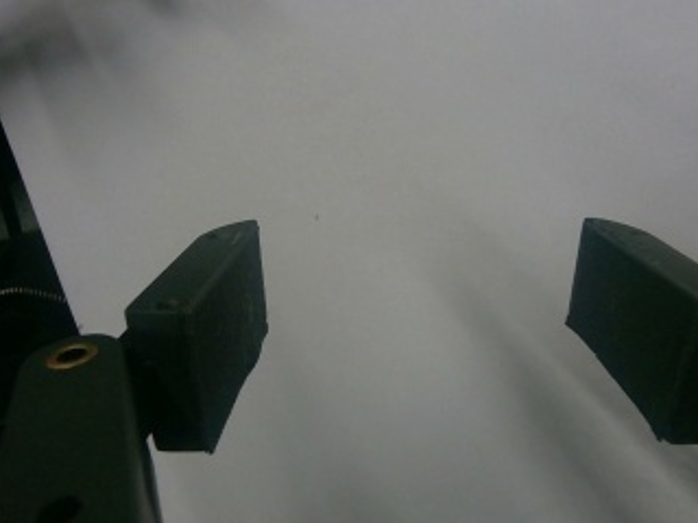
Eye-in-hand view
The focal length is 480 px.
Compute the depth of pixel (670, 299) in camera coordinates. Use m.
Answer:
0.073 metres
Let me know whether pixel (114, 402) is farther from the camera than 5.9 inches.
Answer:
no
